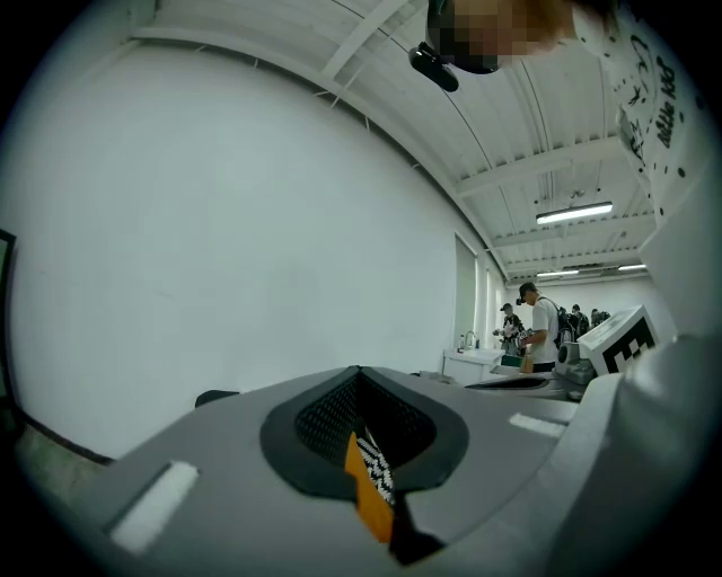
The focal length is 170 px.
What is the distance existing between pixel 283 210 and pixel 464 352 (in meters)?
2.032

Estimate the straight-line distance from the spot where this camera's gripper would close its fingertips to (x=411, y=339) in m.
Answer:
1.296

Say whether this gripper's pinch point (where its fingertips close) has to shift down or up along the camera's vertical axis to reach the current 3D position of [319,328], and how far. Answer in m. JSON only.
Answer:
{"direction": "down", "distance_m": 0.159}

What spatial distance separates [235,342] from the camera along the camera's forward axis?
595 millimetres

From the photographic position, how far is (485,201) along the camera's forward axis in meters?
1.975

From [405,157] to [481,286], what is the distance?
2.662 meters

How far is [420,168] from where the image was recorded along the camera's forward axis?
166.1 cm

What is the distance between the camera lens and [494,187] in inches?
66.70

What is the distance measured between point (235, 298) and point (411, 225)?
1.370 m

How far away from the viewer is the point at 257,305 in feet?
2.195

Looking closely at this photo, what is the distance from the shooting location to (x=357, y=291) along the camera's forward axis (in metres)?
1.005

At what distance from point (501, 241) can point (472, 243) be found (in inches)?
37.16

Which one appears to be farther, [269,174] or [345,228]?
[345,228]

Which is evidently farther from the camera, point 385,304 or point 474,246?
point 474,246

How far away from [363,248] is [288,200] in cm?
52.1

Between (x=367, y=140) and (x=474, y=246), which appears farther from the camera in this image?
(x=474, y=246)

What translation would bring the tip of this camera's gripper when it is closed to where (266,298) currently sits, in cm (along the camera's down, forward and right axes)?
(-0.5, 58.6, -42.7)

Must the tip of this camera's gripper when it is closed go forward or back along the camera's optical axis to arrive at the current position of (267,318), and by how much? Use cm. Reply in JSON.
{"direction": "forward", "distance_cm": 58.2}

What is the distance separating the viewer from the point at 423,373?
4.140 feet

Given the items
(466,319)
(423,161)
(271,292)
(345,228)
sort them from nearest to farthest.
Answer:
(271,292), (345,228), (423,161), (466,319)

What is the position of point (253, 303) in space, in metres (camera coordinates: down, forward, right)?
(0.071, 0.658, -0.464)

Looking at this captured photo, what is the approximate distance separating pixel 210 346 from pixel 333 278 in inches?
25.87

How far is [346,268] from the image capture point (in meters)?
0.973

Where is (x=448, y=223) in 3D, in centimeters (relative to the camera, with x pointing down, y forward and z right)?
(-79.7, 192.8, 108.4)

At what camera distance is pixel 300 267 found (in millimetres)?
806

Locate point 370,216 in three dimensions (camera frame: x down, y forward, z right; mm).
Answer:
(-483, 1117, 61)

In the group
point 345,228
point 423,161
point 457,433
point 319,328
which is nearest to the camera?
point 457,433
